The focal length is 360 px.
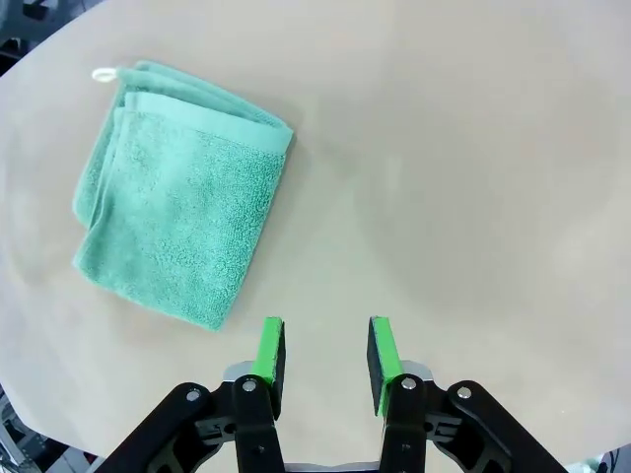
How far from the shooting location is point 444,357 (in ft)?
0.95

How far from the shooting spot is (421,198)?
0.855ft

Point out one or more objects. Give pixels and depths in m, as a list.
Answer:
- towel (178, 192): 0.281 m

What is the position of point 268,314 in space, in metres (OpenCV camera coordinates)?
(-0.042, 0.063, 0.311)

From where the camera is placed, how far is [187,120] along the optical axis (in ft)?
0.88

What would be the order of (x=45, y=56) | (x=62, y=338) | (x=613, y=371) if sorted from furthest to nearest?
1. (x=62, y=338)
2. (x=45, y=56)
3. (x=613, y=371)

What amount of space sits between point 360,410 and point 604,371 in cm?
26.2

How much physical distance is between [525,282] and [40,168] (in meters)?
0.52

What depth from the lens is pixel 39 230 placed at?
0.35m

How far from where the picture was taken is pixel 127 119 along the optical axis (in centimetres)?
28.2

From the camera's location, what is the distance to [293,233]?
0.29 metres

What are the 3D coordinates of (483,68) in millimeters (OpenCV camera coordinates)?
(125, -131, 225)

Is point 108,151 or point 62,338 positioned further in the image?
point 62,338

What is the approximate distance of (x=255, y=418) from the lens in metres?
0.09

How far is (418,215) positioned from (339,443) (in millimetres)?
252

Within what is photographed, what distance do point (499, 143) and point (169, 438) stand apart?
26.9 centimetres

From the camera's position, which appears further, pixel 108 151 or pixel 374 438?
pixel 374 438

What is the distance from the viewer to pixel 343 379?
0.32 metres
